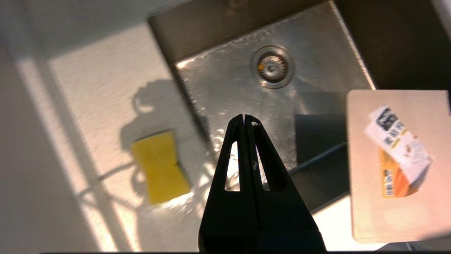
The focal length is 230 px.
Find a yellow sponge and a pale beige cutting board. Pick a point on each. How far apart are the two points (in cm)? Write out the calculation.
Yellow sponge: pixel (160, 165), depth ≈ 32.2 cm
Pale beige cutting board: pixel (398, 211), depth ≈ 36.7 cm
Offset across the image ≈ 37.9 cm
Depth offset = 36.7 - 32.2 = 4.5 cm
Straight-line distance = √(offset across the image² + depth offset²) = √(37.9² + 4.5²) = 38.2 cm
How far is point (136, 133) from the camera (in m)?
0.332
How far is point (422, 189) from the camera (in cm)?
37.4
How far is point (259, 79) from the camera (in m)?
0.594
